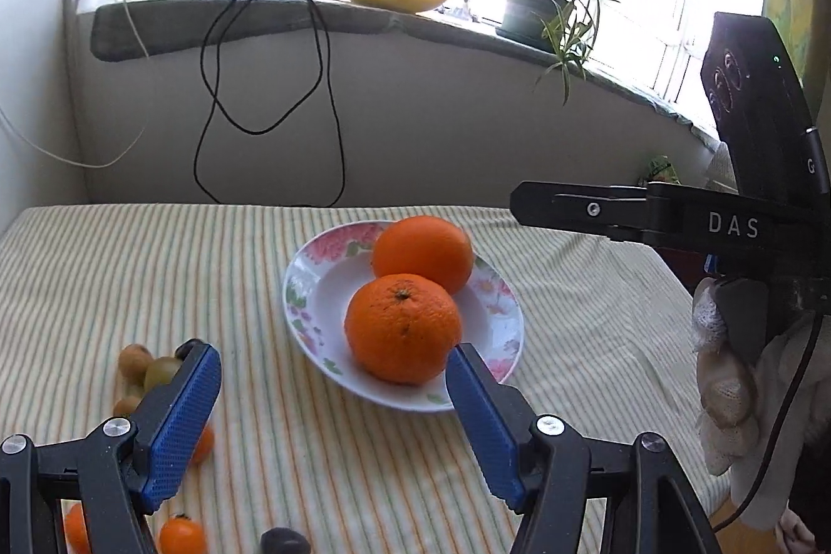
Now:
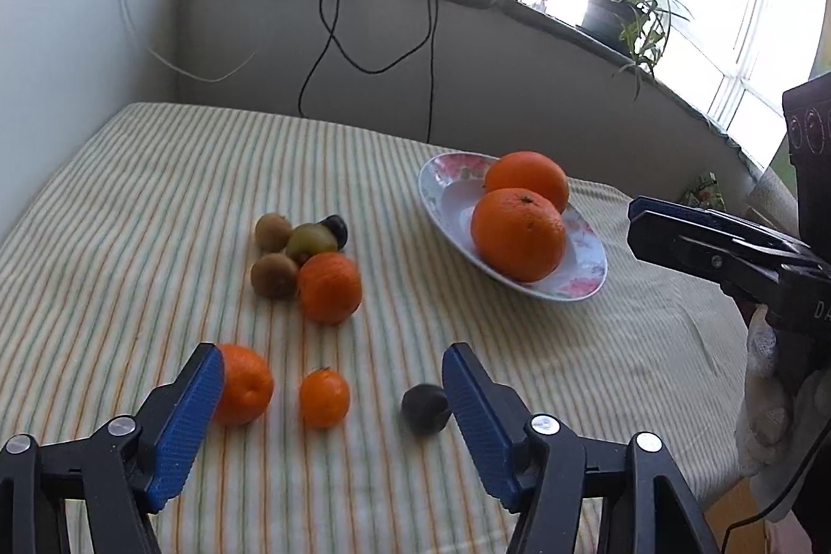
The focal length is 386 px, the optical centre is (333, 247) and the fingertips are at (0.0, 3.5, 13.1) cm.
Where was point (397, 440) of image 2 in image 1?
out of view
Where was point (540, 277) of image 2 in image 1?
[428, 379]
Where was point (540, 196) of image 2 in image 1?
[425, 280]
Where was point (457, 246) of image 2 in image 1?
[318, 364]
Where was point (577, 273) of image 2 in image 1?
[487, 354]
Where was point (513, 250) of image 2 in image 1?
[387, 361]
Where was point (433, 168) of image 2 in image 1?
[302, 259]
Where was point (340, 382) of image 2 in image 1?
[194, 528]
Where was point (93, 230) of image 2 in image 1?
out of view
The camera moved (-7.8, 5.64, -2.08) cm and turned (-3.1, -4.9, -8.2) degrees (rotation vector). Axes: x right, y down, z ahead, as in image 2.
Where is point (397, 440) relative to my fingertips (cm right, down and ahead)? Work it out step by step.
Same point in image 1: out of view, so can't triangulate
Depth by eye ~ 16.9 cm
Right of the camera ~ 3.1 cm
Down from the camera ~ 9.4 cm
From the fingertips = (right, down, depth) - fingertips = (3.1, 9.4, 16.9) - (0.0, 3.5, 13.1) = (3.1, 5.9, 3.8) cm
If I closed now, would that point be between the fingertips? no
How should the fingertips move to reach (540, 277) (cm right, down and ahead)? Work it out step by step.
Same point in image 1: (428, 379)
Lens distortion: too large to triangulate
Depth by eye ~ 24.0 cm
Right of the camera ~ 14.4 cm
Down from the camera ~ 2.1 cm
From the fingertips = (right, down, depth) - fingertips = (14.4, 2.1, 24.0) - (0.0, 3.5, 13.1) = (14.4, -1.4, 10.9) cm
If I closed now, would that point be between the fingertips? no
